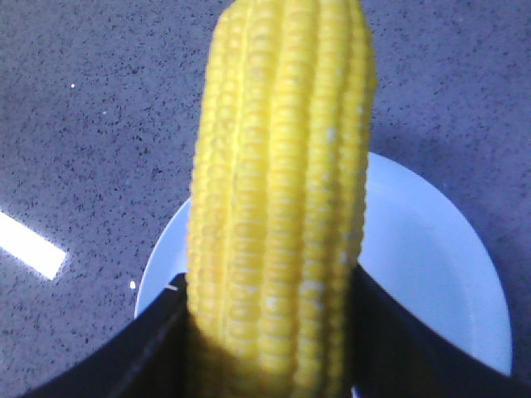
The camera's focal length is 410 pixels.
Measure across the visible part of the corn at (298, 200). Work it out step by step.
Actual size ≈ 4.0 cm
Opposite edges: (192, 191), (363, 206)
Apparent size = √((363 − 192)² + (206 − 191)²) = 172 px
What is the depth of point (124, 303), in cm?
25.4
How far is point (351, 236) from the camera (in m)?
0.093
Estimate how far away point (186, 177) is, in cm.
27.7
